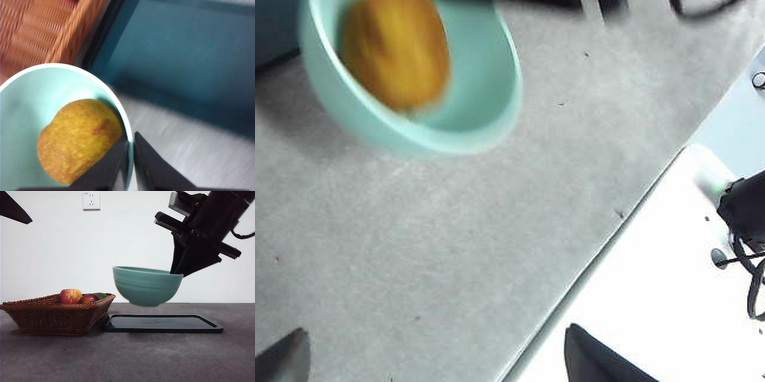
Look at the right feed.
> gripper to the golden fruit at 396,46 move?? left right up down fwd back
Left 2.5 cm, then up 5.2 cm, then forward 21.3 cm.
